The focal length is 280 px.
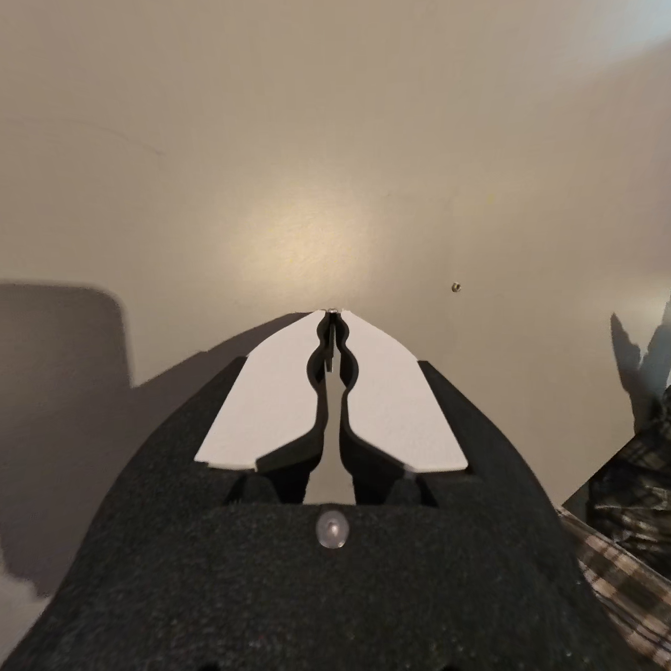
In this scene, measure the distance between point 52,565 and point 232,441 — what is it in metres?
0.128

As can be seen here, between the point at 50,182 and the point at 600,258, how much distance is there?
365 millimetres

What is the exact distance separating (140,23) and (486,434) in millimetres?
179

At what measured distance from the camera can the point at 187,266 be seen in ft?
0.398

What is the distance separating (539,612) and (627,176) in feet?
1.150

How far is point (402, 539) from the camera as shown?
0.048 m

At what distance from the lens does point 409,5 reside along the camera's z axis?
14.2cm

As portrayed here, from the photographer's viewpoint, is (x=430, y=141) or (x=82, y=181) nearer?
(x=82, y=181)

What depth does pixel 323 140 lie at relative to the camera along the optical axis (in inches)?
5.34

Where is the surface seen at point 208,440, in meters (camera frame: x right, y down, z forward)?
(-0.031, 0.025, 0.068)

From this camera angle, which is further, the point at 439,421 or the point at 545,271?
the point at 545,271

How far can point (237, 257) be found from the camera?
0.129m

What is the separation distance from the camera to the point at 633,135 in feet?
0.780

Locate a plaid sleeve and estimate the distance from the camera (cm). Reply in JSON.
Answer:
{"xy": [628, 578], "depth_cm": 30.7}

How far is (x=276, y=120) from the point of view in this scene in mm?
126

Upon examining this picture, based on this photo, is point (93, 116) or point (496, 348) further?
point (496, 348)

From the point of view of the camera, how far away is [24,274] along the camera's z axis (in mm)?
101

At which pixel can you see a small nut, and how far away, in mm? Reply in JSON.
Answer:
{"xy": [456, 288], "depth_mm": 183}

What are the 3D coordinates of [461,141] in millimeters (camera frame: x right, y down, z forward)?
(76, -116, 168)
